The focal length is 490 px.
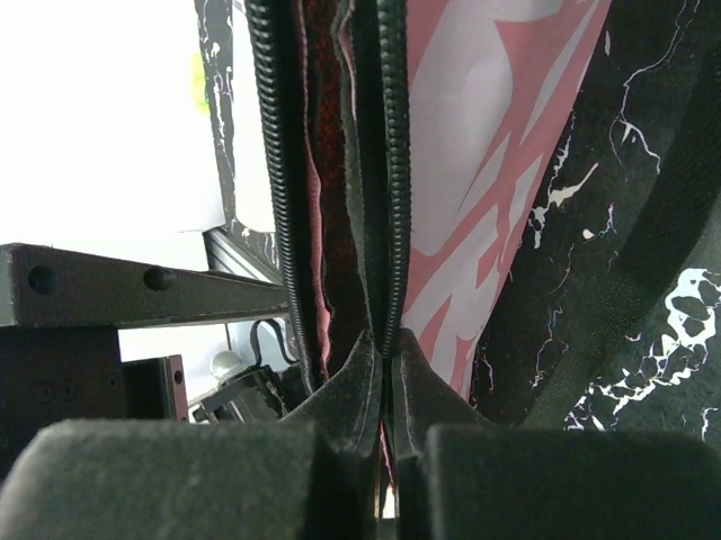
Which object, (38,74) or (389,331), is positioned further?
(38,74)

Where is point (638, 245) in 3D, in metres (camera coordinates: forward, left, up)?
(0.238, -0.142, 0.012)

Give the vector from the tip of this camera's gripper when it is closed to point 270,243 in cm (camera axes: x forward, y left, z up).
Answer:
(43.2, 11.3, 5.2)

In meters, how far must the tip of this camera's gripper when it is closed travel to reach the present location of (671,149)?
0.166

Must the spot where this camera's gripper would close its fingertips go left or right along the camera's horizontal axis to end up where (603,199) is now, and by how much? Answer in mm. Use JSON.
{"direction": "right", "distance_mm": 117}

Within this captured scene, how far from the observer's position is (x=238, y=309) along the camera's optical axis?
0.176 m

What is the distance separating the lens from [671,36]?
0.648 feet

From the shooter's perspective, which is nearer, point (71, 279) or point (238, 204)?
point (71, 279)

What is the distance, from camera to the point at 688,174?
20.9cm

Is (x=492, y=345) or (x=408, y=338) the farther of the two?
(x=492, y=345)

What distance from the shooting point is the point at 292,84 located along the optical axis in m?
0.086

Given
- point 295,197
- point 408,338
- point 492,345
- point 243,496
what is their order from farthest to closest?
point 492,345
point 408,338
point 295,197
point 243,496

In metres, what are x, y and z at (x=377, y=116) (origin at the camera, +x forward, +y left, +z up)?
(0.093, -0.003, 0.029)

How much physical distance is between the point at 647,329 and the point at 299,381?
348 millimetres

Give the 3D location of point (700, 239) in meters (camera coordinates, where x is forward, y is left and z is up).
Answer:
(0.214, -0.158, 0.014)

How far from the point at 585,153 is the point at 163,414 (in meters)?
0.234

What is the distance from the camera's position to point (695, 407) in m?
0.241

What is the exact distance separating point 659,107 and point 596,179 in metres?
0.045

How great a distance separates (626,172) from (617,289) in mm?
64

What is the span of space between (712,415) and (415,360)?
217 mm

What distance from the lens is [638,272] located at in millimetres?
243

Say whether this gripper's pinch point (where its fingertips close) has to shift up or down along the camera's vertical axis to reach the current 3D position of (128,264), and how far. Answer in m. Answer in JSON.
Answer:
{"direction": "up", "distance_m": 0.023}

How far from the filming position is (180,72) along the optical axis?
0.606m

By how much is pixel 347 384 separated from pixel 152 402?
138mm

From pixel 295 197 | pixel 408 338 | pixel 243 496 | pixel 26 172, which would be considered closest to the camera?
pixel 243 496

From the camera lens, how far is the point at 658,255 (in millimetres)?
232

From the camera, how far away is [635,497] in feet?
0.095
